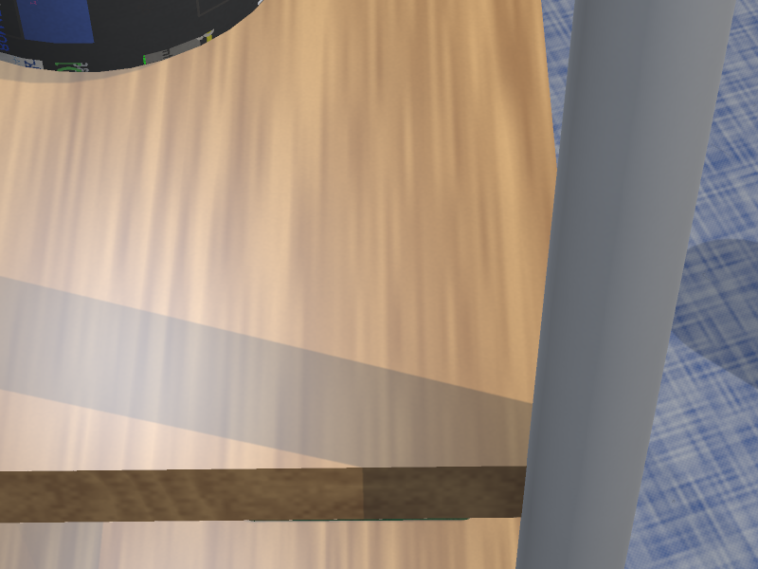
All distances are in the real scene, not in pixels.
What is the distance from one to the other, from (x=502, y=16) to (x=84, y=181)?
0.098 metres

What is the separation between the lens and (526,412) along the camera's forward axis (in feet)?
1.082

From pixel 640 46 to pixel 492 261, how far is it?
0.412ft

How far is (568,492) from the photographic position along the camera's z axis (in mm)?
312

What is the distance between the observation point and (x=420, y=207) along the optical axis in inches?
14.20

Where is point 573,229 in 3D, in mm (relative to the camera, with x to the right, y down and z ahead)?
(28, -8, 263)

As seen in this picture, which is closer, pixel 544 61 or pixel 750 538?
pixel 544 61

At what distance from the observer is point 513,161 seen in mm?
368

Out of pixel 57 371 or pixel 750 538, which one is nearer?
pixel 57 371

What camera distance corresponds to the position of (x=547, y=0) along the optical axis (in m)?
0.997

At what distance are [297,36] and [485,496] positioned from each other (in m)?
0.116

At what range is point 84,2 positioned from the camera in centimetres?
36.2

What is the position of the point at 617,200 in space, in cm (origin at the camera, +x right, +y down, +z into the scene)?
(3.3, -1.2, 25.2)

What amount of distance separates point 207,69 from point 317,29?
0.086 ft

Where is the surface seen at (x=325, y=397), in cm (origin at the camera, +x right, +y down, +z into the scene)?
(-1.0, 2.1, 33.2)

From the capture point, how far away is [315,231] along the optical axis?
357 millimetres

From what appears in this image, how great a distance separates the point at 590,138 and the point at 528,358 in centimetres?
9.7

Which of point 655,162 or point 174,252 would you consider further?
point 174,252

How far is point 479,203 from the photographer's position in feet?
1.185

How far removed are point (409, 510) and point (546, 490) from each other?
0.030m

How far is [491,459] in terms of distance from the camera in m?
0.323

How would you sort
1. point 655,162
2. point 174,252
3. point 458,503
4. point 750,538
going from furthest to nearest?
point 750,538 > point 174,252 > point 458,503 > point 655,162

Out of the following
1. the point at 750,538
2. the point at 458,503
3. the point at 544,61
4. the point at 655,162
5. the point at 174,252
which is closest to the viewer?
the point at 655,162
